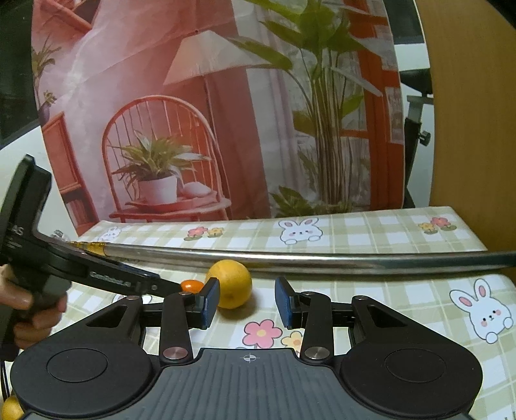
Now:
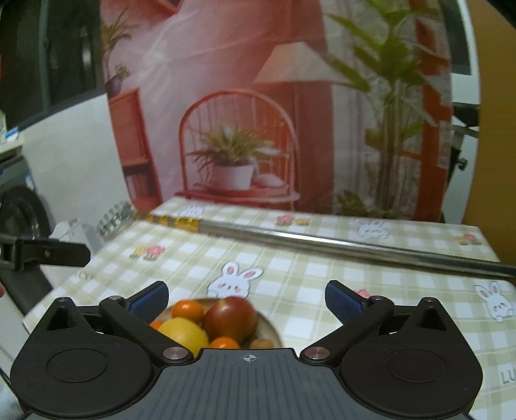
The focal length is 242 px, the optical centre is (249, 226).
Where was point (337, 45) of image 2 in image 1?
[249, 24]
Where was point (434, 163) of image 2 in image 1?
[386, 139]
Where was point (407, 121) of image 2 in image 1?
[343, 94]
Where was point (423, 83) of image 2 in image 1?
[358, 47]
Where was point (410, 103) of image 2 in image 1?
[343, 73]
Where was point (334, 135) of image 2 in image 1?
[257, 125]
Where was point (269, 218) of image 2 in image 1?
[181, 232]
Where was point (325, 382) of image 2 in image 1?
on the gripper
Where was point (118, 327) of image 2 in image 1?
on the gripper
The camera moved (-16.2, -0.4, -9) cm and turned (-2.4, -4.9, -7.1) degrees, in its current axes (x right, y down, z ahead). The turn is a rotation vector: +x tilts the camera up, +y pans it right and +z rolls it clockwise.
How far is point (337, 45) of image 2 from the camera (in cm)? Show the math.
Match in image 1: (249, 24)
Lens distortion: too large to triangulate
Estimated depth: about 54.0 cm
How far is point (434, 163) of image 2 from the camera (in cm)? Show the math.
Match in image 1: (386, 139)
Lens distortion: too large to triangulate
Estimated depth: about 61.4 cm
